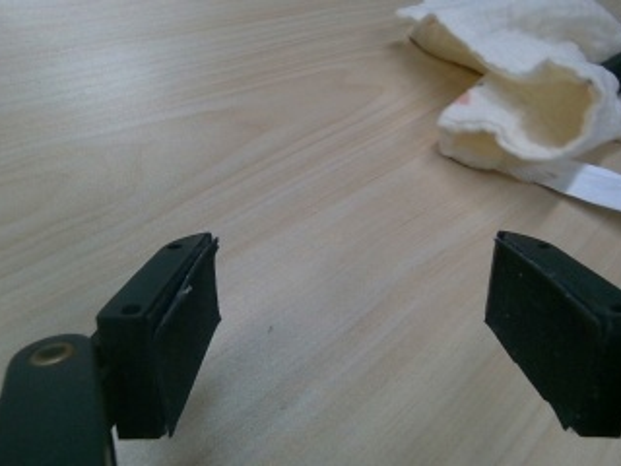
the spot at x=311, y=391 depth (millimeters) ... 128
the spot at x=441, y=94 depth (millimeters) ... 244
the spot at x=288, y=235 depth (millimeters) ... 160
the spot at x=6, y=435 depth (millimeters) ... 48
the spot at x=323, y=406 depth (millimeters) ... 126
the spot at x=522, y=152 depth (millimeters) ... 200
